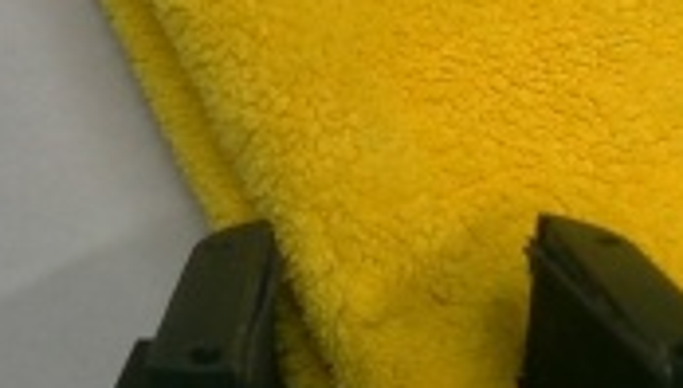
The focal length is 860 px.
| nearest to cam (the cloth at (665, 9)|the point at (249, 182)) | point at (249, 182) |
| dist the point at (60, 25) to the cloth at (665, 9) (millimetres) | 94 |
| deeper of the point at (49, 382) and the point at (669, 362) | point at (49, 382) |
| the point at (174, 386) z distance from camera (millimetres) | 66 |
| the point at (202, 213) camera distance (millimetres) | 118 |
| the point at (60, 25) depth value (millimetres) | 127 |
